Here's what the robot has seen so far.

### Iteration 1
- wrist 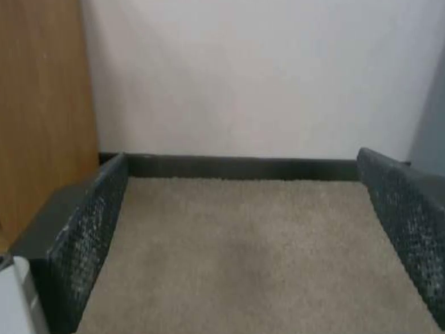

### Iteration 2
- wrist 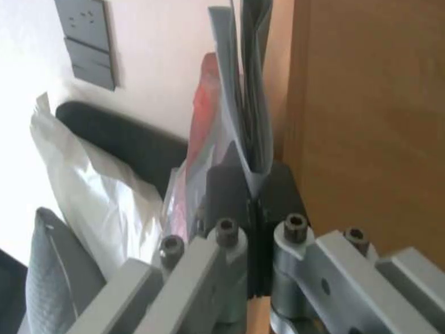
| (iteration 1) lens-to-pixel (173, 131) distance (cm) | 68.7 |
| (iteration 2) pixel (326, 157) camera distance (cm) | 16.0 |
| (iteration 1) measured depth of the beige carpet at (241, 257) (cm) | 58.8 |
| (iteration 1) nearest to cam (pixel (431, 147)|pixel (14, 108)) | pixel (14, 108) |
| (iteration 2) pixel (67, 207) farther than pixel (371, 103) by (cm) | 47.1 |
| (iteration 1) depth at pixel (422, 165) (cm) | 66.0 |
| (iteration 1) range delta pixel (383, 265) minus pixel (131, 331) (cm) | 14.2 |
